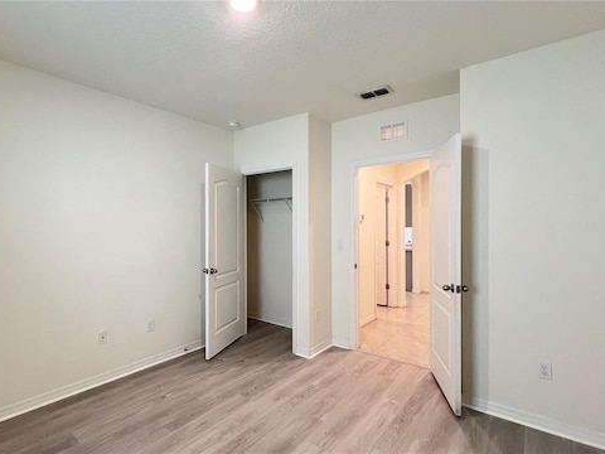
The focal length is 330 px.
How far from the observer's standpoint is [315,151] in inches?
147

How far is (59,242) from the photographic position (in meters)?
2.55

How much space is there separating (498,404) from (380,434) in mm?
973

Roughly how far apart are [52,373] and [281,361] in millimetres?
2060

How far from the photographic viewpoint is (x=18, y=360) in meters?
2.30

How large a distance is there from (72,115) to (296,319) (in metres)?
2.92

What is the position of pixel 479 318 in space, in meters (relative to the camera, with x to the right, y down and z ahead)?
(1.33, 0.70, 2.73)

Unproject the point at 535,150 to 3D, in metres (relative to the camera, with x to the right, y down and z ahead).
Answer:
(1.59, -0.53, 2.53)

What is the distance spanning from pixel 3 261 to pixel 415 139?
371 cm

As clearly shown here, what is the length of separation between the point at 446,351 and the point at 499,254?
2.79ft

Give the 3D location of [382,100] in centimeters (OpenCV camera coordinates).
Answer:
(75, -123, 336)

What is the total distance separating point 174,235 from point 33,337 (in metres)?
1.52

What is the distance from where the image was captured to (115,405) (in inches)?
98.5

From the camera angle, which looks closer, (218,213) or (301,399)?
(301,399)

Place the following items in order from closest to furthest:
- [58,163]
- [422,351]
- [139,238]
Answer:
[58,163] < [139,238] < [422,351]

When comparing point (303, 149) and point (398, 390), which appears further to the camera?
point (303, 149)

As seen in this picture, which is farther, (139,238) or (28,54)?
(139,238)

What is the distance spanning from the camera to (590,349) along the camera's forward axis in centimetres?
238

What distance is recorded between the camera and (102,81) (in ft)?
8.64

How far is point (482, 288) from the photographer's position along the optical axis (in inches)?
107

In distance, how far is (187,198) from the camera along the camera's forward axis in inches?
143

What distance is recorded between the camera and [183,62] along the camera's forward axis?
94.2 inches

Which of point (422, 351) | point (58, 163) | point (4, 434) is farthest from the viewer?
point (422, 351)
